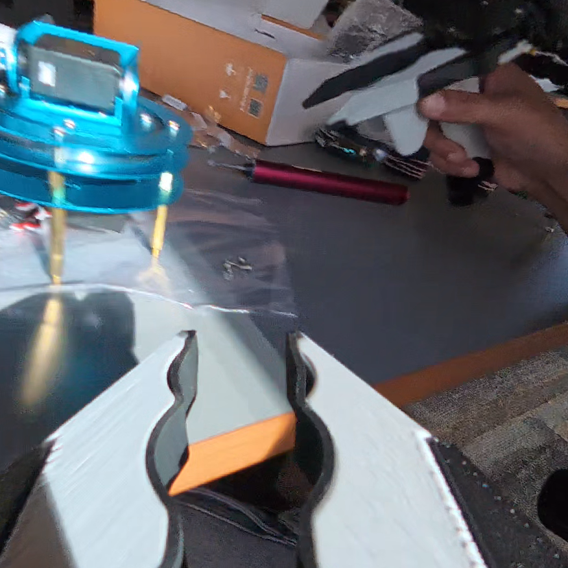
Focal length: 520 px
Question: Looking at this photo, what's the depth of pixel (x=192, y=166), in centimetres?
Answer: 49.2 cm

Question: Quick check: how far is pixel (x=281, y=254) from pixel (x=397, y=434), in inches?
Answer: 11.4 in

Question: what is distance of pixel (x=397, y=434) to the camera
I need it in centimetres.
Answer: 9.4 cm

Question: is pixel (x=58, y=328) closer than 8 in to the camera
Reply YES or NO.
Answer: NO

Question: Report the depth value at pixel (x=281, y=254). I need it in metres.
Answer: 0.380 m

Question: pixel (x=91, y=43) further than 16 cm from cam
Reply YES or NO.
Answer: YES

